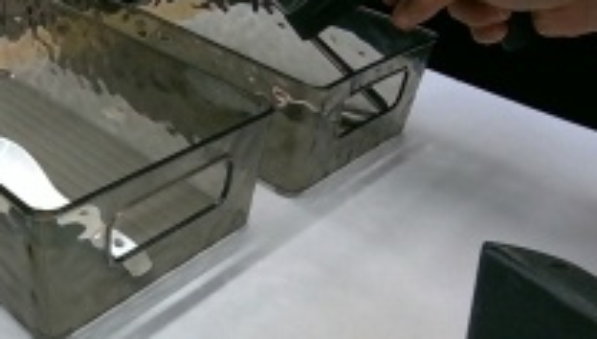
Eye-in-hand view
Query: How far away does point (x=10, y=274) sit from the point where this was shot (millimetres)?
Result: 253 millimetres
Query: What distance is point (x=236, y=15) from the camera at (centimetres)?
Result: 57 centimetres
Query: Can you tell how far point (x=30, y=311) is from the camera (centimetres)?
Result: 25 centimetres
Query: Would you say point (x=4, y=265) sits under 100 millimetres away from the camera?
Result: No
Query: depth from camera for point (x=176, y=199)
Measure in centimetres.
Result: 37 centimetres
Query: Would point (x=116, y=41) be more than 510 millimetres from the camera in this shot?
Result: No
